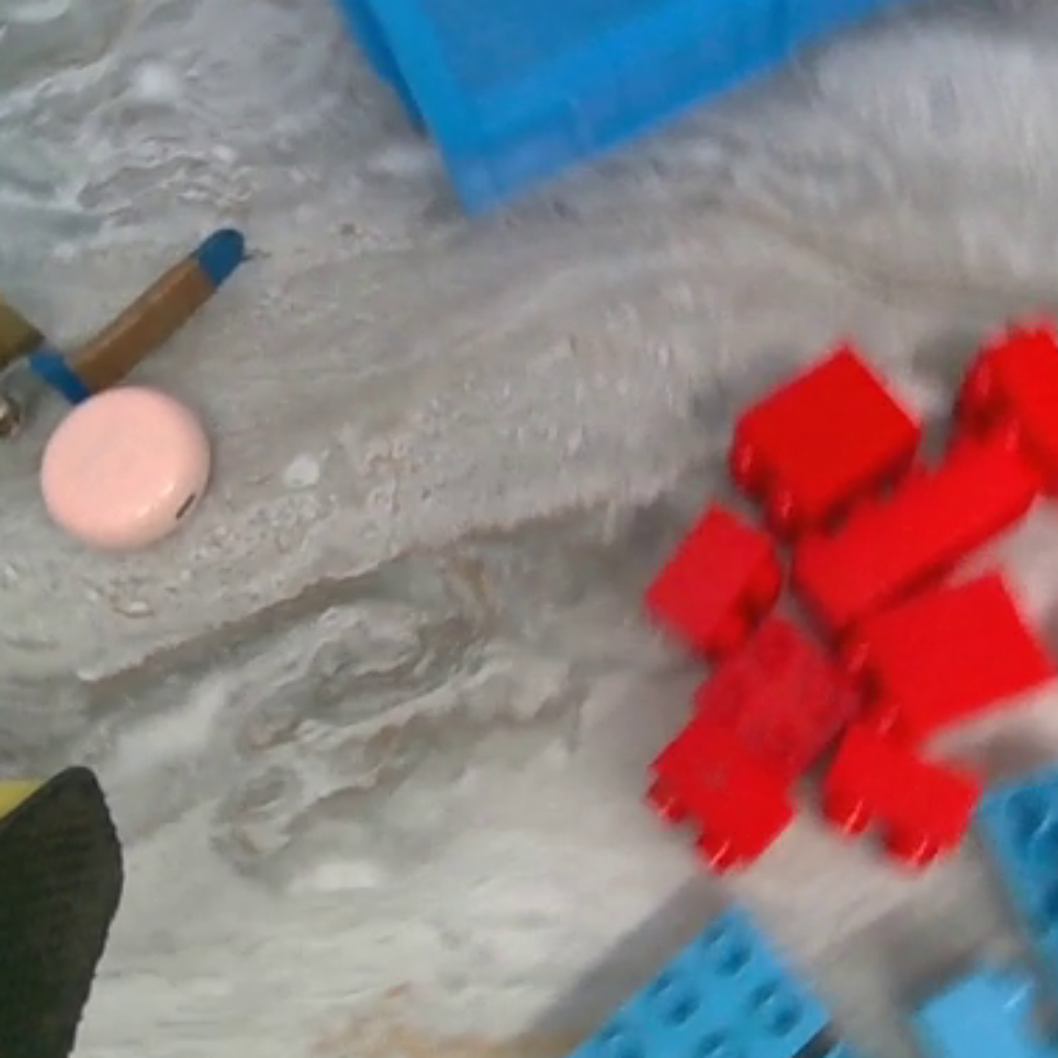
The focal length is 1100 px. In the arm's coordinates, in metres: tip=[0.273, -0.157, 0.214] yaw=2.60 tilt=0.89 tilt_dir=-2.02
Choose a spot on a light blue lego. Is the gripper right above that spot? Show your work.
Light blue lego: pixel (1056, 832)
Where the gripper would land: (705, 910)
Offset right in the picture ≈ 0.083 m
Offset up in the picture ≈ 0.016 m
Picture right, in the arm's axes = (cos(yaw), sin(yaw)) = (cos(2.60), sin(2.60)) = (-0.857, 0.516)
Picture up, in the arm's axes = (-sin(yaw), cos(yaw)) = (-0.516, -0.857)
Move = offset right · picture right + offset up · picture up = 0.083 · (-0.857, 0.516) + 0.016 · (-0.516, -0.857) = (-0.079, 0.029) m
New position = tip + move = (0.273, -0.157) + (-0.079, 0.029) = (0.194, -0.128) m
Distance to move = √((-0.079)² + 0.029²) = 0.084 m
Lined up (within 0.02 m)? 0.084 ≥ 0.02, so no
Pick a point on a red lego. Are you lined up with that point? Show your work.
Red lego: pixel (832, 435)
Where the gripper would land: (705, 910)
Offset right in the picture ≈ 0.038 m
Offset up in the picture ≈ 0.111 m
Picture right, in the arm's axes = (cos(yaw), sin(yaw)) = (cos(2.60), sin(2.60)) = (-0.857, 0.516)
Picture up, in the arm's axes = (-sin(yaw), cos(yaw)) = (-0.516, -0.857)
Move = offset right · picture right + offset up · picture up = 0.038 · (-0.857, 0.516) + 0.111 · (-0.516, -0.857) = (-0.090, -0.076) m
New position = tip + move = (0.273, -0.157) + (-0.090, -0.076) = (0.183, -0.233) m
Distance to move = √((-0.090)² + (-0.076)²) = 0.118 m
Lined up (within 0.02 m)? 0.118 ≥ 0.02, so no
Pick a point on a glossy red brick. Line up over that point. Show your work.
Glossy red brick: pixel (720, 583)
Where the gripper would land: (705, 910)
Offset right in the picture ≈ 0.008 m
Offset up in the picture ≈ 0.074 m
Picture right, in the arm's axes = (cos(yaw), sin(yaw)) = (cos(2.60), sin(2.60)) = (-0.857, 0.516)
Picture up, in the arm's axes = (-sin(yaw), cos(yaw)) = (-0.516, -0.857)
Move = offset right · picture right + offset up · picture up = 0.008 · (-0.857, 0.516) + 0.074 · (-0.516, -0.857) = (-0.045, -0.059) m
New position = tip + move = (0.273, -0.157) + (-0.045, -0.059) = (0.228, -0.216) m
Distance to move = √((-0.045)² + (-0.059)²) = 0.074 m
Lined up to begin with (within 0.02 m)? 0.074 ≥ 0.02, so no
